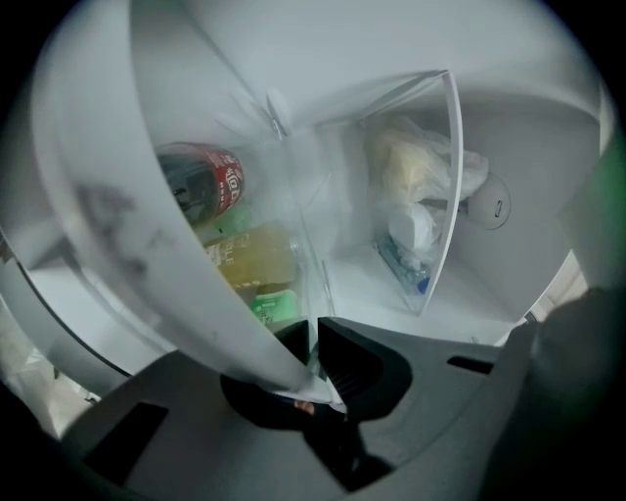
### Depth of point (x=349, y=245) from the viewer?
0.492 metres.

### What's the range from the camera to the red cola bottle at (x=201, y=181)?
0.131 metres.

### how far away is point (x=371, y=251) from the camera in this shot
0.479 metres.

